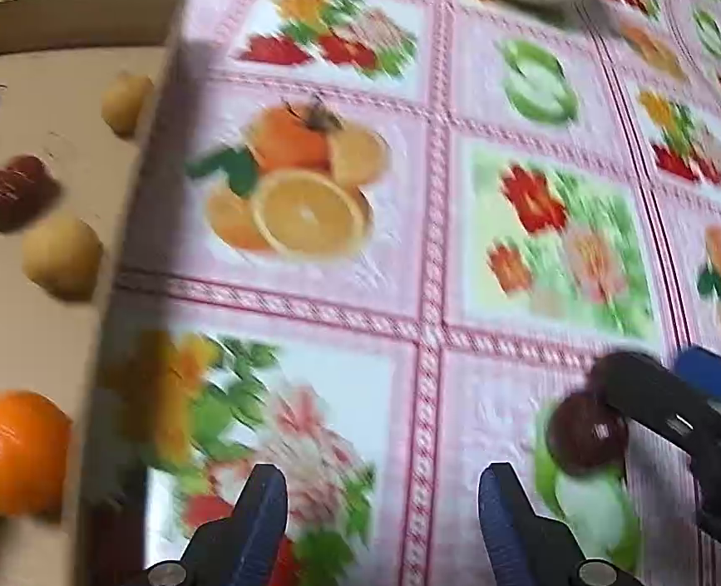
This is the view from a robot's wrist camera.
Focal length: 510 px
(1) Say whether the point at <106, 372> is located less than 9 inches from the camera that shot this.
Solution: yes
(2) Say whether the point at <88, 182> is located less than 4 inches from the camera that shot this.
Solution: no
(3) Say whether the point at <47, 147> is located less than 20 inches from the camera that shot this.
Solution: yes
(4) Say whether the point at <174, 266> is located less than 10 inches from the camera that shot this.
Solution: yes
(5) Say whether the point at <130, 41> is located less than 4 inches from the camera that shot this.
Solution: no
